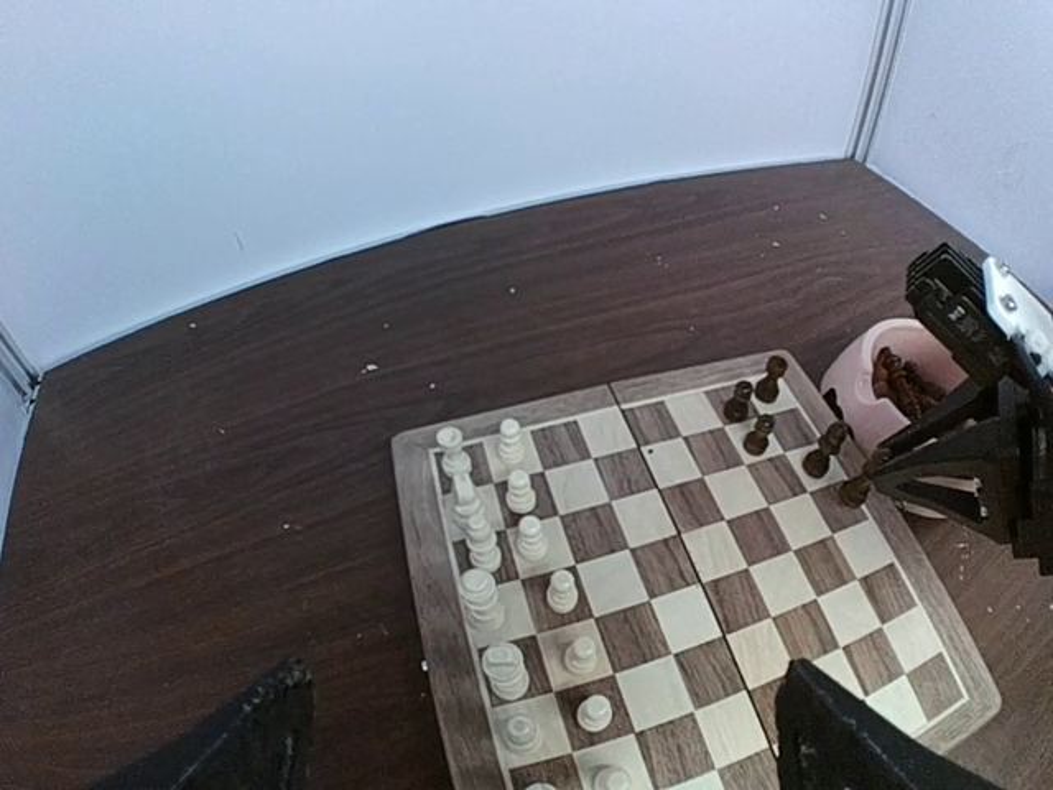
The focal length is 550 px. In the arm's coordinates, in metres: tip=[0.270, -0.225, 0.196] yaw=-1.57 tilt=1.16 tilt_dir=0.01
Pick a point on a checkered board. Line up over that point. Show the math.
Checkered board: pixel (721, 566)
Where the gripper would land: (546, 772)
Offset right in the picture ≈ 0.092 m
Offset up in the picture ≈ 0.102 m
Picture right, in the arm's axes = (cos(yaw), sin(yaw)) = (cos(-1.57), sin(-1.57)) = (0.001, -1.000)
Picture up, in the arm's axes = (-sin(yaw), cos(yaw)) = (1.000, 0.001)
Move = offset right · picture right + offset up · picture up = 0.092 · (0.001, -1.000) + 0.102 · (1.000, 0.001) = (0.102, -0.092) m
New position = tip + move = (0.270, -0.225) + (0.102, -0.092) = (0.372, -0.317) m
Length of the move = √(0.102² + (-0.092)²) = 0.137 m
Lined up before the move (within 0.02 m)? 0.137 ≥ 0.02, so no
